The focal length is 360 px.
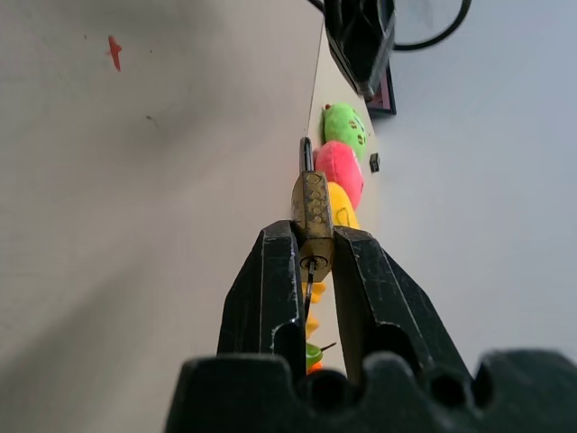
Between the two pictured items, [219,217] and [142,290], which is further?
[219,217]

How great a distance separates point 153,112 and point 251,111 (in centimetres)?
12.0

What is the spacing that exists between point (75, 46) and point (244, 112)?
0.15m

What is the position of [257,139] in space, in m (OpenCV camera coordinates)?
(-0.025, -0.063, 0.303)

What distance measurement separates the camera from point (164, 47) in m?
0.21

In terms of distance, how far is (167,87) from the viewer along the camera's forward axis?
205mm

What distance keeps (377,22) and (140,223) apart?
138mm

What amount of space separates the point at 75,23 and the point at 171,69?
0.06 m

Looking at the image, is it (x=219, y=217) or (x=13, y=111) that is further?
(x=219, y=217)

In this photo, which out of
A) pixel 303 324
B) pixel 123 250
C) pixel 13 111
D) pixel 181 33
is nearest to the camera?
pixel 303 324

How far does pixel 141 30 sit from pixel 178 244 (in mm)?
117

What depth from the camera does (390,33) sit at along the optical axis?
143mm

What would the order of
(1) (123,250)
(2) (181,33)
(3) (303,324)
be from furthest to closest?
(2) (181,33) > (1) (123,250) > (3) (303,324)

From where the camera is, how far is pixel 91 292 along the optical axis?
0.14 meters

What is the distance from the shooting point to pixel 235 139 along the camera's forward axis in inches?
10.64

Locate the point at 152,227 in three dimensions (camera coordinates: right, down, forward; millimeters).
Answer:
(-68, 7, 181)

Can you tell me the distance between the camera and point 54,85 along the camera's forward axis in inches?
5.56

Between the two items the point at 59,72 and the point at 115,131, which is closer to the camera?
the point at 59,72

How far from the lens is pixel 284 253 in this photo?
0.263 feet

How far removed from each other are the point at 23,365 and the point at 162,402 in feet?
0.24

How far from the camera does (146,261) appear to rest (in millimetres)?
174

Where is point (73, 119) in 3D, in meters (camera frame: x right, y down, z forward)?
(-0.089, -0.039, 0.147)

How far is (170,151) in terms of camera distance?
201 mm
